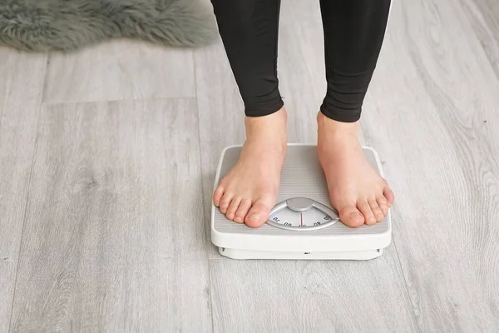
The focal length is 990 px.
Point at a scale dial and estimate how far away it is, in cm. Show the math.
Pixel: (302, 215)
Edges: (270, 215), (338, 216)
Size in pixels = √((338 - 270)² + (216 - 215)²) = 68 px
Physical size ≈ 10.1 cm
Distance from the camera = focal length × physical size / size in pixels = 990 × 10.1 / 68 = 147.0 cm
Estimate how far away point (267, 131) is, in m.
1.499
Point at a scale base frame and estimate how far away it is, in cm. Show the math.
Pixel: (299, 255)
Edges: (219, 252), (381, 254)
Size in pixels = √((381 - 219)² + (254 - 252)²) = 162 px
Physical size ≈ 24.1 cm
Distance from the camera = focal length × physical size / size in pixels = 990 × 24.1 / 162 = 147.3 cm
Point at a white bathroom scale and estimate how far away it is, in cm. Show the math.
Pixel: (299, 217)
Edges: (211, 207), (391, 226)
Size in pixels = √((391 - 211)² + (226 - 207)²) = 181 px
Physical size ≈ 26.5 cm
Distance from the camera = focal length × physical size / size in pixels = 990 × 26.5 / 181 = 144.9 cm
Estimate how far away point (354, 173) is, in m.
1.483
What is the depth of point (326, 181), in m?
1.515
